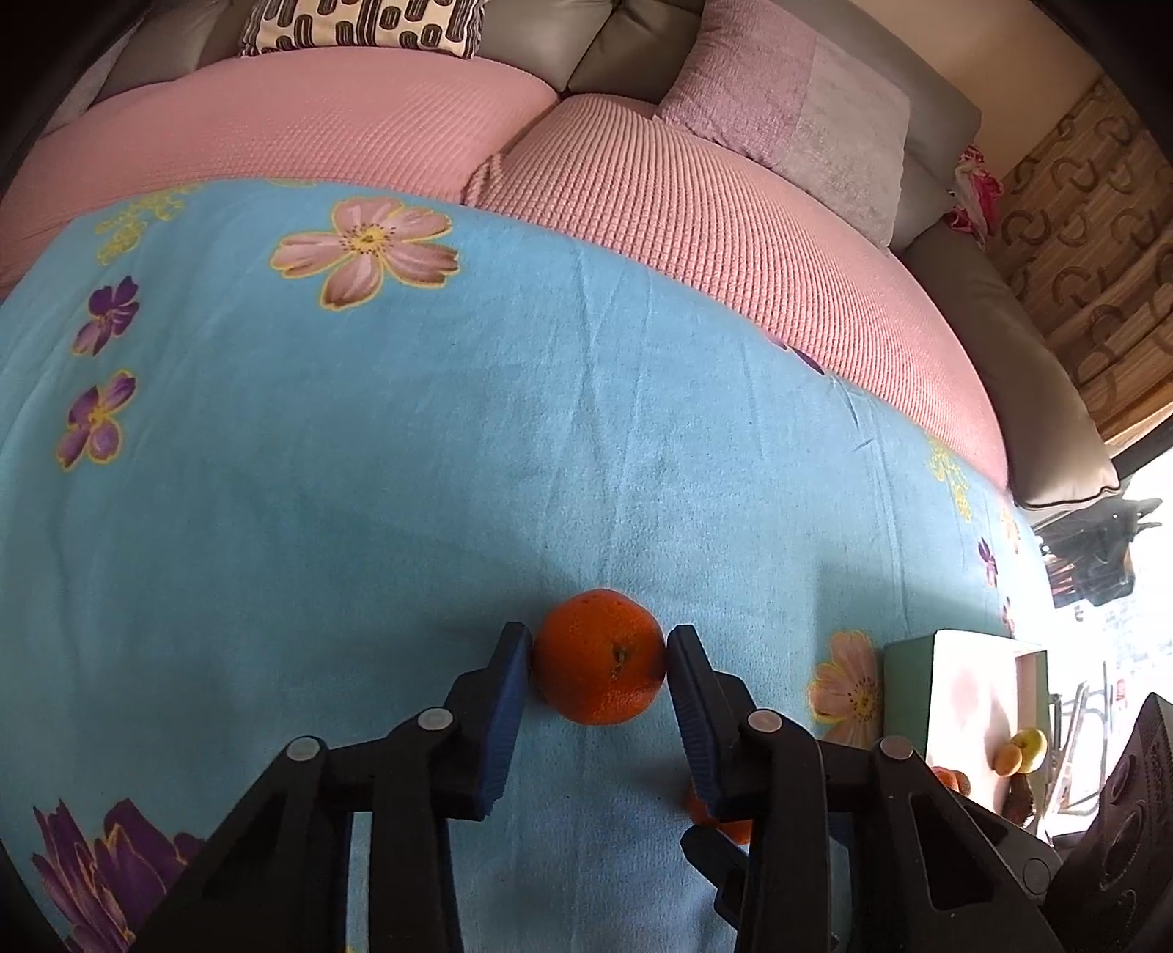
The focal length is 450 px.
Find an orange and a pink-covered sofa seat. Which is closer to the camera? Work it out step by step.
Orange: at (600, 657), depth ≈ 10.9 cm
Pink-covered sofa seat: at (600, 173), depth ≈ 27.2 cm
Depths: 10.9 < 27.2
Closer to the camera: orange
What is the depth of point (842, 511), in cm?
21.0
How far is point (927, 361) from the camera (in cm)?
36.6
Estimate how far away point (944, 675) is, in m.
0.198
